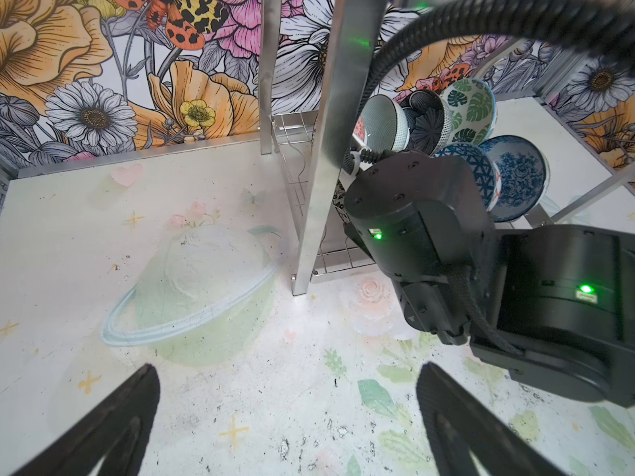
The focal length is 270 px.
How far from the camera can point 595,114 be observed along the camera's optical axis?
2.217 feet

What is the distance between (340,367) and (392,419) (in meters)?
0.080

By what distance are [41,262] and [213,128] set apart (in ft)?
1.139

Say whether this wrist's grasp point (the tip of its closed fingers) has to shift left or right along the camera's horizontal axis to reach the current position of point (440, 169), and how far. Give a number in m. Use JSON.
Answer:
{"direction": "right", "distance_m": 0.073}

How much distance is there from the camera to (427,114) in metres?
0.484

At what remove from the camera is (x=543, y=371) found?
146 millimetres

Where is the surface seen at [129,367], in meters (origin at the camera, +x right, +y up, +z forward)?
(-0.236, -0.151, 0.315)

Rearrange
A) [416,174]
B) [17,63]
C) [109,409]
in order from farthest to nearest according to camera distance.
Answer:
[17,63] > [416,174] > [109,409]

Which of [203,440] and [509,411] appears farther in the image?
[509,411]

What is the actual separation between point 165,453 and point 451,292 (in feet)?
1.100

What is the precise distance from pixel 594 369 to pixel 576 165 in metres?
0.636

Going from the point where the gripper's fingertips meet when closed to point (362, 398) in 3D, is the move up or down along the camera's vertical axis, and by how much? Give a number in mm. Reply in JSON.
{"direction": "down", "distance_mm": 137}

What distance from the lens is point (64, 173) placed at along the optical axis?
421 millimetres

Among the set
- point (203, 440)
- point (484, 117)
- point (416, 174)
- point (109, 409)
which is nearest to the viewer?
point (109, 409)

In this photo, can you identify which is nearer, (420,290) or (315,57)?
(420,290)

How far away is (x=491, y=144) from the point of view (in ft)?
1.418

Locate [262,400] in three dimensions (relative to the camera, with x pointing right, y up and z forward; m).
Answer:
(-0.068, -0.183, 0.324)

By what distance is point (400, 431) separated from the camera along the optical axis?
13.17 inches

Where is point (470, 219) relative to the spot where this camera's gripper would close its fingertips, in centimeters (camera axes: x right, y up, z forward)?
(9.0, 5.7, 5.4)

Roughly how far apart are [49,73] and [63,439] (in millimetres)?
512

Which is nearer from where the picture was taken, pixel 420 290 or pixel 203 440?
pixel 420 290

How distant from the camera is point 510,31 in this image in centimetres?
8.2

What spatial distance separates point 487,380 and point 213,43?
0.589 m

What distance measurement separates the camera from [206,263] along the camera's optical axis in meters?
0.388

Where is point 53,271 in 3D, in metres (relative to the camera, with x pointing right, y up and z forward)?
(-0.381, -0.046, 0.348)

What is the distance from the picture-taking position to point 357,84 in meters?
0.134

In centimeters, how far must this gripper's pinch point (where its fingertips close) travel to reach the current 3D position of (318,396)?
27.6
